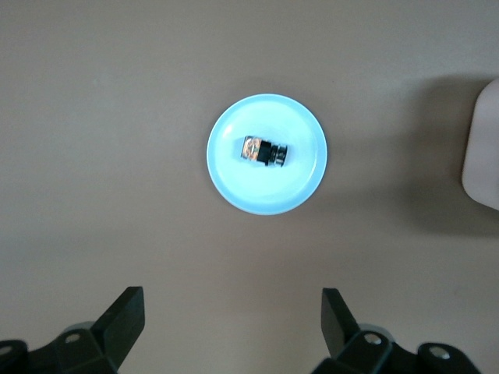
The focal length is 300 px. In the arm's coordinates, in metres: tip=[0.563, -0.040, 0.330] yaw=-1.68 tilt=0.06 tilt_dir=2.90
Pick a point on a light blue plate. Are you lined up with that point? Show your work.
Light blue plate: at (259, 188)
Going straight down, the gripper lands at: (247, 198)
Error right in the image ~ 0.019 m
Error up in the image ~ 0.014 m
Image right, in the arm's axes = (cos(yaw), sin(yaw)) = (cos(-1.68), sin(-1.68)) = (-0.109, -0.994)
Image up, in the arm's axes = (-sin(yaw), cos(yaw)) = (0.994, -0.109)
Move = error right * image right + error up * image up = 0.019 * (-0.109, -0.994) + 0.014 * (0.994, -0.109) = (0.012, -0.020) m
Goal = tip + move = (0.563, -0.040) + (0.012, -0.020) = (0.575, -0.060) m
Length of the move = sqrt(0.012**2 + (-0.020)**2) = 0.023 m
Lined up (within 0.02 m)? 0.023 >= 0.02, so no
